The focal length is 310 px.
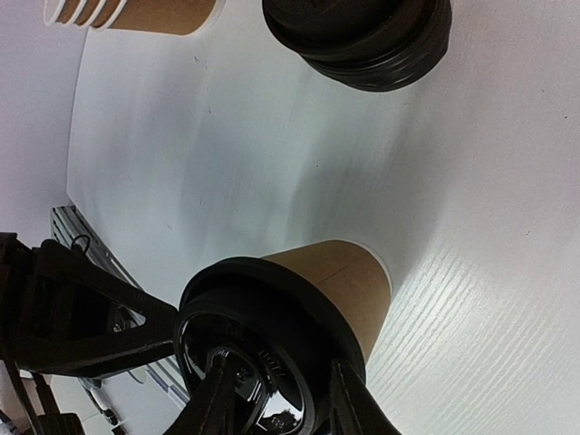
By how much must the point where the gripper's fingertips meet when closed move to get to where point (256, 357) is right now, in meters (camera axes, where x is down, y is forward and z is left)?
(-0.007, 0.001, 0.008)

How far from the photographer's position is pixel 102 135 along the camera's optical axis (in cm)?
36.2

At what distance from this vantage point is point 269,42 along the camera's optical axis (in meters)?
0.20

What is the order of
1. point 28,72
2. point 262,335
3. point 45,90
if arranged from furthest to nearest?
point 45,90 > point 28,72 > point 262,335

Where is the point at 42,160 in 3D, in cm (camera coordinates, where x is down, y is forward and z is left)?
(-9.9, 42.3, 41.9)

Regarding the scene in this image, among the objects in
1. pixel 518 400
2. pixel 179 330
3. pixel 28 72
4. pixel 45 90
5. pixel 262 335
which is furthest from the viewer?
pixel 45 90

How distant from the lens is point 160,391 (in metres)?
0.37

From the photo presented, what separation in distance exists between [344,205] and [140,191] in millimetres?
237

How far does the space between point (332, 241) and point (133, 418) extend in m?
0.61

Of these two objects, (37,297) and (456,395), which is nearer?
(37,297)

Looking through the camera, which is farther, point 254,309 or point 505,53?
point 505,53

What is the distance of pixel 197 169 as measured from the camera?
0.849 ft

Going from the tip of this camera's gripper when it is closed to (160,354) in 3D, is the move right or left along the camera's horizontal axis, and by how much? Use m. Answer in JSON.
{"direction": "left", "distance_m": 0.069}

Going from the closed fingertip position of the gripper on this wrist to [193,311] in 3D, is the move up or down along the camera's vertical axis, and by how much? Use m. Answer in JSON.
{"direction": "up", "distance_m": 0.019}

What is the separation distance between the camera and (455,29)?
0.429ft

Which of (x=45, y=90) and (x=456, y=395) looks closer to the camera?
(x=456, y=395)

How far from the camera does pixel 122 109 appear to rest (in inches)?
12.65

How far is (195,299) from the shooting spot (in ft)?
0.35

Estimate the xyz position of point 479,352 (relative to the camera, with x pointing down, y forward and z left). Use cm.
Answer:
(8.1, 15.1, -11.9)

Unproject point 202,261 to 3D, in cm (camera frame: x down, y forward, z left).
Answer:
(3.9, 27.5, 7.3)

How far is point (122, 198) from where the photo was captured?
0.35 metres

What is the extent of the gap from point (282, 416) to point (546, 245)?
0.500ft

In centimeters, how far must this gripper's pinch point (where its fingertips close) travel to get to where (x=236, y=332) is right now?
2.1

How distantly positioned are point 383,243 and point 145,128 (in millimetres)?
260

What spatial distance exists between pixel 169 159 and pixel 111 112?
14.7 cm

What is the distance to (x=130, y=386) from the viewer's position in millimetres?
446

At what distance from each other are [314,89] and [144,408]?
55.3 centimetres
